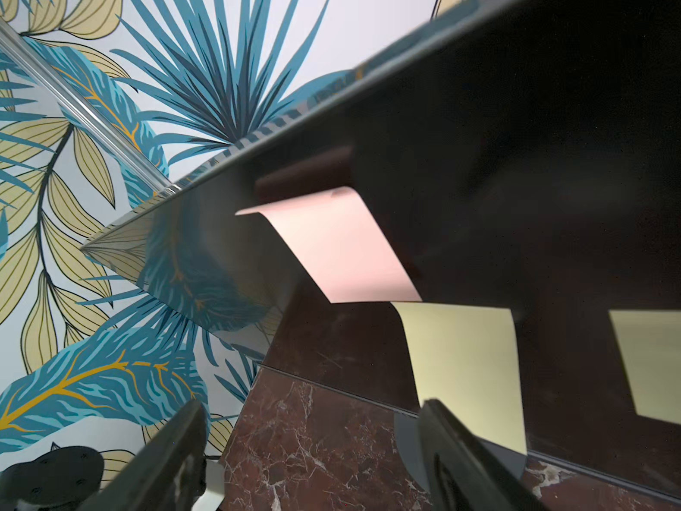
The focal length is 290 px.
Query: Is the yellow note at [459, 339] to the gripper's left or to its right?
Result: right
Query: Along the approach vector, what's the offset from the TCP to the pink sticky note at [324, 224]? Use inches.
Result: around 1.9 inches
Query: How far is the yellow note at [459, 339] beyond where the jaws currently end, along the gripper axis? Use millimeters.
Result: around 44 millimeters
